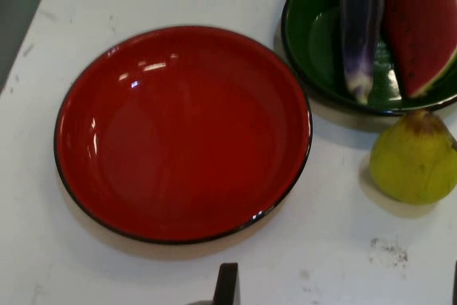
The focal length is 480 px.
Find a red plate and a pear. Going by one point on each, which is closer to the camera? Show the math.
Red plate: at (183, 131), depth ~ 49.9 cm
Pear: at (417, 160), depth ~ 40.7 cm
Compare the depths: 40.7 < 49.9
Closer to the camera: pear
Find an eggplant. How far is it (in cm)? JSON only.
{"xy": [360, 15], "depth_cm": 50.9}
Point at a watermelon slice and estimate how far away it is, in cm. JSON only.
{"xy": [424, 29], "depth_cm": 50.9}
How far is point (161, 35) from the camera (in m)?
0.51
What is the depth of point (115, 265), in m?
0.44
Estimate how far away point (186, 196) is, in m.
0.47
